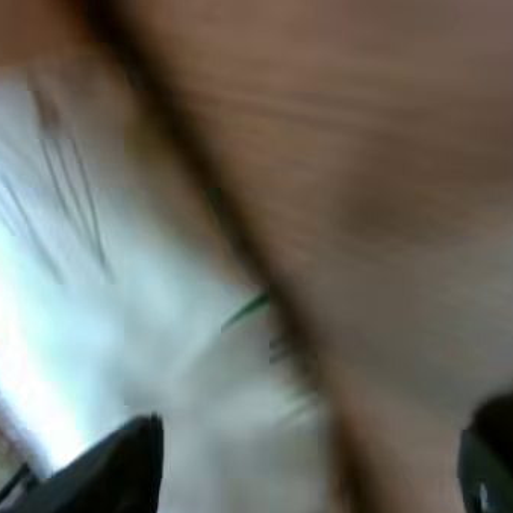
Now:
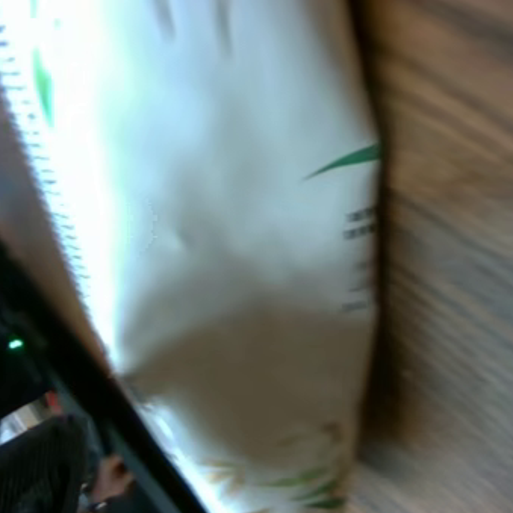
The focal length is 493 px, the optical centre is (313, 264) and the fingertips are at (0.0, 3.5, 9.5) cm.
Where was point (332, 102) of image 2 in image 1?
[209, 277]
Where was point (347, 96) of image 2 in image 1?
[222, 268]
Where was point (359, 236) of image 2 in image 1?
[281, 359]
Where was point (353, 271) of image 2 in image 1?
[286, 386]
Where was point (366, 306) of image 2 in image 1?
[310, 411]
